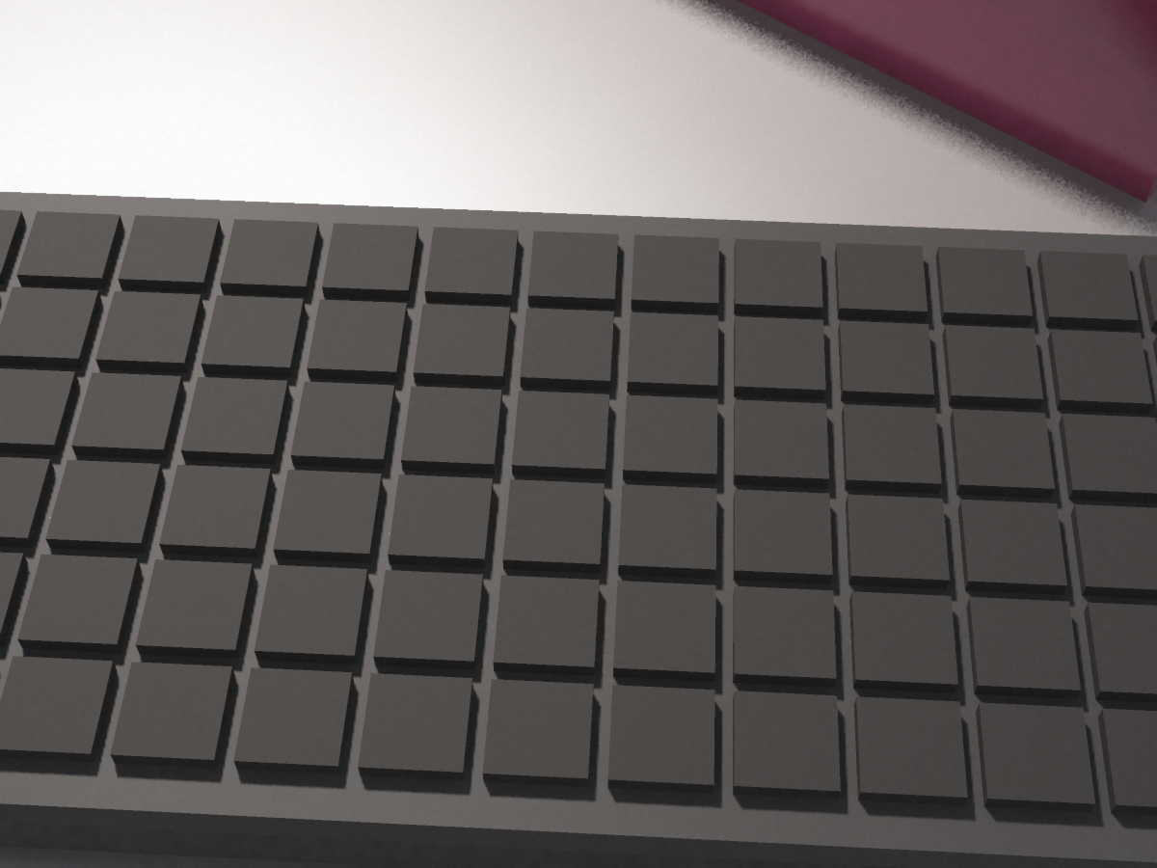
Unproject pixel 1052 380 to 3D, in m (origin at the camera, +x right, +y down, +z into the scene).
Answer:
(0.085, -0.010, 0.310)

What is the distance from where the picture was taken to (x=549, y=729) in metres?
0.267

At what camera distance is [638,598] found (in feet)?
0.920

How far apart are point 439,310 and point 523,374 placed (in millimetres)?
22

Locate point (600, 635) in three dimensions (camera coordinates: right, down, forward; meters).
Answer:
(0.004, 0.032, 0.280)

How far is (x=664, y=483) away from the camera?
0.297m

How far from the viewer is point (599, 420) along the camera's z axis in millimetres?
301

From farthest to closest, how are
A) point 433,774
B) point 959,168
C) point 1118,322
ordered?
point 959,168 → point 1118,322 → point 433,774

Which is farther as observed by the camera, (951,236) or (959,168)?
(959,168)

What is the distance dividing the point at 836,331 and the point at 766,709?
80mm

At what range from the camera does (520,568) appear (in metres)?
0.287

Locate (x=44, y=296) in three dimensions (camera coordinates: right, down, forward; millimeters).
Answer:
(-98, -25, 318)

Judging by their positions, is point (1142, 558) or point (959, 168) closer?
point (1142, 558)

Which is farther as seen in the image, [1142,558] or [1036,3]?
[1036,3]

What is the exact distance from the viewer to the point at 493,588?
0.285 m

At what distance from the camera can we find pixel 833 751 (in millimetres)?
264

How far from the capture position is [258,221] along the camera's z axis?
1.080 feet

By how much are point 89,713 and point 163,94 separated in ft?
0.518

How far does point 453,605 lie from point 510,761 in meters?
0.029

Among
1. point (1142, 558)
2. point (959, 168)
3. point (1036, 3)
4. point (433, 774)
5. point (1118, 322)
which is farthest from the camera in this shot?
point (959, 168)

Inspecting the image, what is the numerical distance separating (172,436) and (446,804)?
0.086 meters

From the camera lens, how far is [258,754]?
0.264 m

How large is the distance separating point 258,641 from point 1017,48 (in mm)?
193
